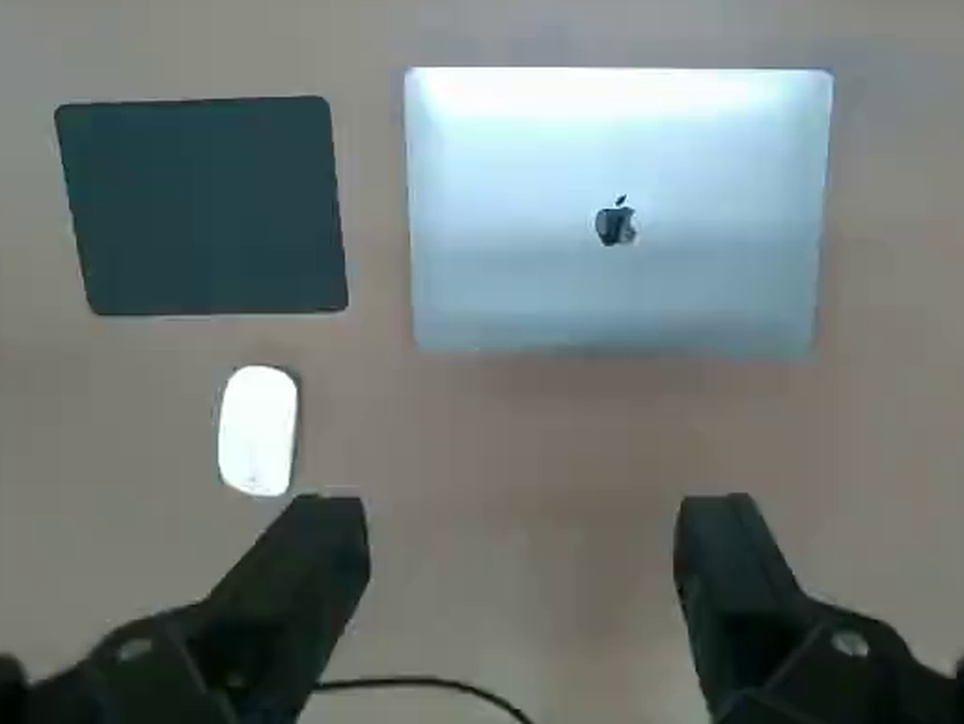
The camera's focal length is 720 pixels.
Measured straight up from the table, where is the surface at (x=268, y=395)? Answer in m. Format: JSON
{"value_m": 0.026}
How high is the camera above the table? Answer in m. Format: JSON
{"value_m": 0.545}
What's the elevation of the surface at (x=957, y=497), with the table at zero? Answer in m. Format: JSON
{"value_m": 0.000}
